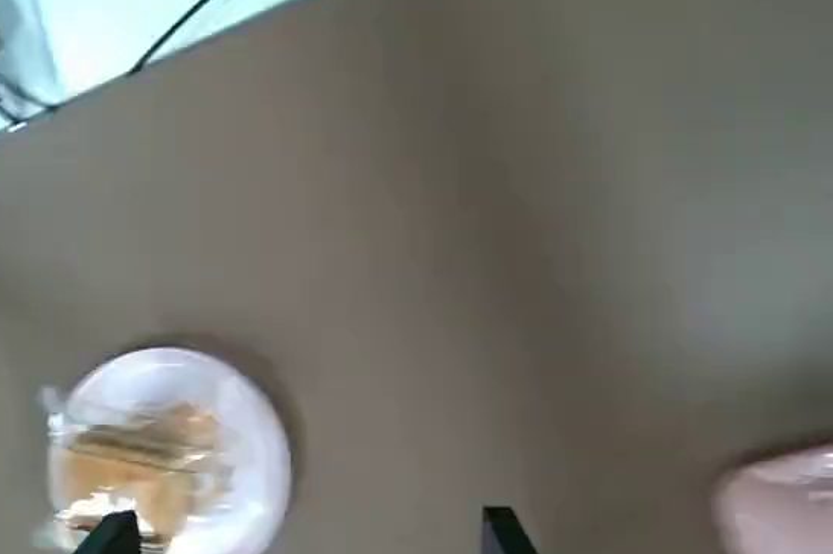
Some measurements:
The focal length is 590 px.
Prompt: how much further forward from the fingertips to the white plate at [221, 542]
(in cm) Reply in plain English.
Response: In the pointing direction, the distance still to close between the jaws and the white plate at [221, 542] is 27.0 centimetres.

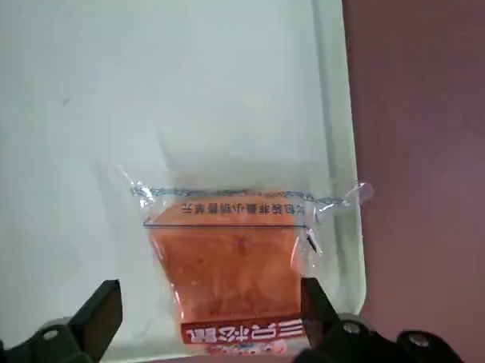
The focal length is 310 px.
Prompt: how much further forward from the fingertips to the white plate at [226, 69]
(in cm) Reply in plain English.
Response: In the pointing direction, the distance still to close between the jaws and the white plate at [226, 69] is 4.2 centimetres.

